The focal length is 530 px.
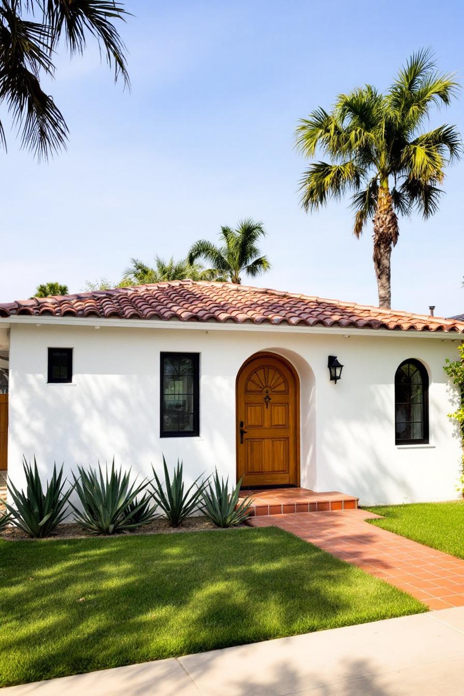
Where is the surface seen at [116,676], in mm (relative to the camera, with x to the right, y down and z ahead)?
(-819, 2326, 3754)

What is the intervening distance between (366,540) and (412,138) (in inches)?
575

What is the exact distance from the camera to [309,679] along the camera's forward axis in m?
3.78

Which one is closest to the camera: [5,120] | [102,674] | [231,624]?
[102,674]

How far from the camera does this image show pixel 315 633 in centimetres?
450

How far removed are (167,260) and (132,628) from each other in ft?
98.3

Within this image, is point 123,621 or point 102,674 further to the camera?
point 123,621

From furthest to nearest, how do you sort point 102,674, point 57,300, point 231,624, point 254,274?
point 254,274
point 57,300
point 231,624
point 102,674

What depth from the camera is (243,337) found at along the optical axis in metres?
9.94

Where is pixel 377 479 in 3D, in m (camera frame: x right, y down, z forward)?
(2.89, 2.62, 10.57)

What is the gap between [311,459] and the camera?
10.4 meters

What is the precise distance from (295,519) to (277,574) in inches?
115

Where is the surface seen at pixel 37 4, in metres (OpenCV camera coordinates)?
(-2.41, -4.25, 6.56)

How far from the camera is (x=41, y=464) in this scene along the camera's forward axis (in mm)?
8680

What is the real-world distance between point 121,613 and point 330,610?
6.30 feet

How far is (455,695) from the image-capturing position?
3545mm

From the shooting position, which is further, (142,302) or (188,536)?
(142,302)

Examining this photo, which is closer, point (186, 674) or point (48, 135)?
point (186, 674)

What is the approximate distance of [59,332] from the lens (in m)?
8.95

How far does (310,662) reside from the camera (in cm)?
401

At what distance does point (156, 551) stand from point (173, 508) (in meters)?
1.40

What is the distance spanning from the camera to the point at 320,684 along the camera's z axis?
3.71 m

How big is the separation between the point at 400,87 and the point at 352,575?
54.1 feet
